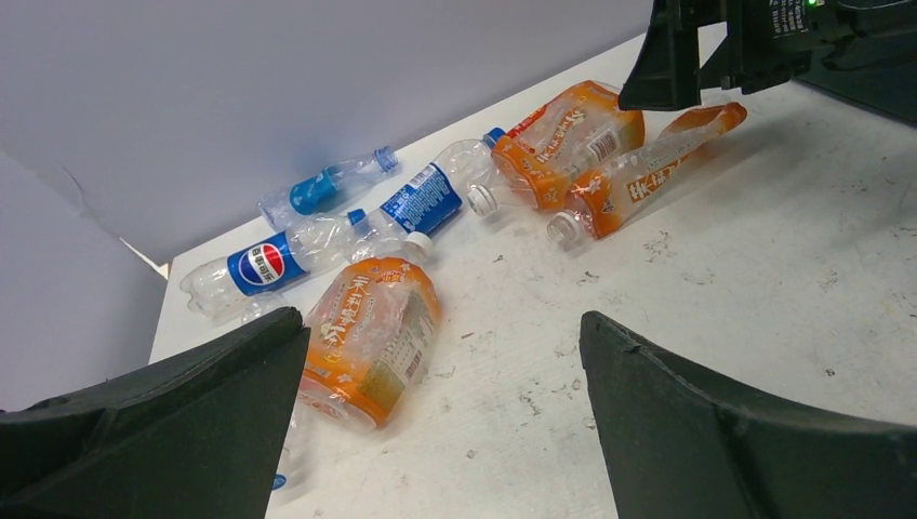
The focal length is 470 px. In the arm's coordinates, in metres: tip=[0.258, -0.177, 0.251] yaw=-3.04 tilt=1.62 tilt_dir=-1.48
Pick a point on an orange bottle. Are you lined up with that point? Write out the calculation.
Orange bottle: at (606, 195)
Where the gripper would land if it went straight down: (561, 514)
Error right in the picture: about 0.082 m
Error up in the picture: about 0.247 m
Picture right, in the arm's axes = (cos(yaw), sin(yaw)) = (cos(-3.04), sin(-3.04)) = (-0.995, -0.101)
Picture up, in the arm's axes = (-sin(yaw), cos(yaw)) = (0.101, -0.995)
Move = error right * picture right + error up * picture up = 0.082 * (-0.995, -0.101) + 0.247 * (0.101, -0.995) = (-0.057, -0.254) m
Target = tip + move = (0.258, -0.177) + (-0.057, -0.254) = (0.201, -0.431) m
Length of the move = sqrt((-0.057)^2 + (-0.254)^2) = 0.260 m
Lined up (within 0.02 m)? 0.260 >= 0.02, so no
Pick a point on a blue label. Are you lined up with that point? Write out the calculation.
Blue label: at (425, 202)
Where the gripper would land if it went straight down: (561, 514)
Error right in the picture: about -0.096 m
Error up in the picture: about 0.299 m
Picture right, in the arm's axes = (cos(yaw), sin(yaw)) = (cos(-3.04), sin(-3.04)) = (-0.995, -0.101)
Picture up, in the arm's axes = (-sin(yaw), cos(yaw)) = (0.101, -0.995)
Move = error right * picture right + error up * picture up = -0.096 * (-0.995, -0.101) + 0.299 * (0.101, -0.995) = (0.126, -0.288) m
Target = tip + move = (0.258, -0.177) + (0.126, -0.288) = (0.384, -0.465) m
Length of the move = sqrt(0.126^2 + (-0.288)^2) = 0.314 m
Lined up (within 0.02 m)? 0.314 >= 0.02, so no
